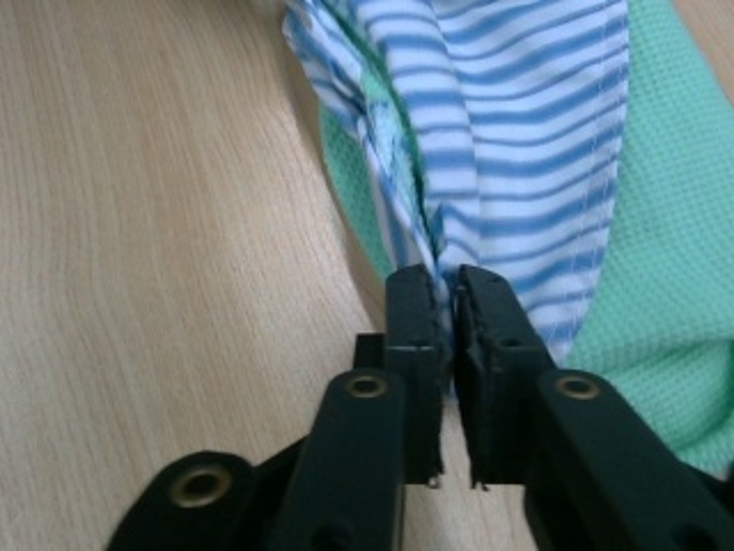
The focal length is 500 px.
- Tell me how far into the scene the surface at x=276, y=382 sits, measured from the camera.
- 0.123m, roughly.
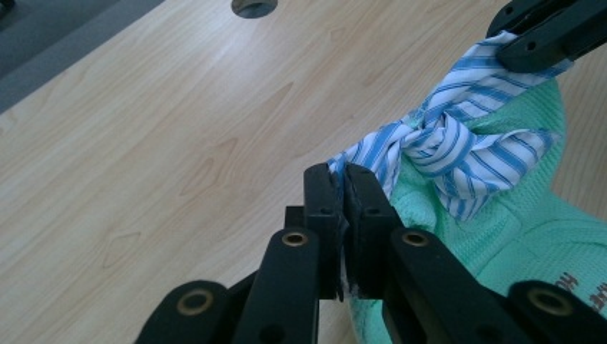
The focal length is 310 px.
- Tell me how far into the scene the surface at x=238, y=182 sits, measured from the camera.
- 0.234m, roughly.
